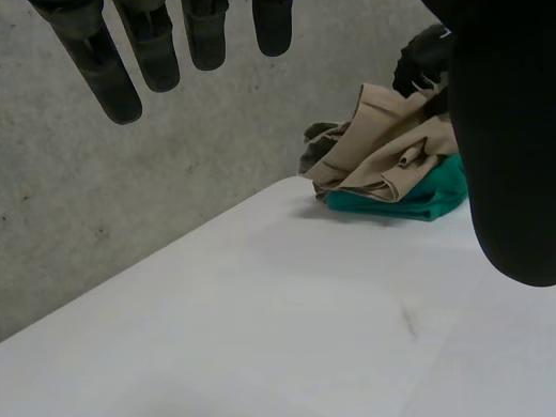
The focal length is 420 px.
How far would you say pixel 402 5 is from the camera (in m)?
1.370

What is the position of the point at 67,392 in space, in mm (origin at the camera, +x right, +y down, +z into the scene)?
(-207, 182, 411)

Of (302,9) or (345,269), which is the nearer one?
(345,269)

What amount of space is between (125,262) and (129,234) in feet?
0.155

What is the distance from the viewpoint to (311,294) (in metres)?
0.451

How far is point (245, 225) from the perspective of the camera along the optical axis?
733 millimetres

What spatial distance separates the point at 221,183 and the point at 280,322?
1.567ft

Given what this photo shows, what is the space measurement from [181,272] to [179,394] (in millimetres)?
271

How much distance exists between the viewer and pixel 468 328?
33.4 cm

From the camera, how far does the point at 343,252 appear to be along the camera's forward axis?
522 mm

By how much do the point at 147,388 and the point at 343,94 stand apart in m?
0.951

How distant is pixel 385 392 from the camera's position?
298 mm

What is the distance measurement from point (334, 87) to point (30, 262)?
821 mm

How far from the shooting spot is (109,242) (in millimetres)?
689

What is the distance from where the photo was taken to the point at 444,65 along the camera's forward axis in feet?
1.679

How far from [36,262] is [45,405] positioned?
270mm

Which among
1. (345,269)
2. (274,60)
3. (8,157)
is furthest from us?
(274,60)

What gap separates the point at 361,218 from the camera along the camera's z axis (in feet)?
1.992

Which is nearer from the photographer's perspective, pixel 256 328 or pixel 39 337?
pixel 256 328

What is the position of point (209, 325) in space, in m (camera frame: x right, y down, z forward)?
(-0.074, 0.127, 0.453)

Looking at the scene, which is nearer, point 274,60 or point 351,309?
point 351,309

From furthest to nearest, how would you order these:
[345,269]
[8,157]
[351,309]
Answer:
[8,157] > [345,269] > [351,309]

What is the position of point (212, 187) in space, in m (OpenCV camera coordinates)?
(-0.130, -0.041, 0.837)
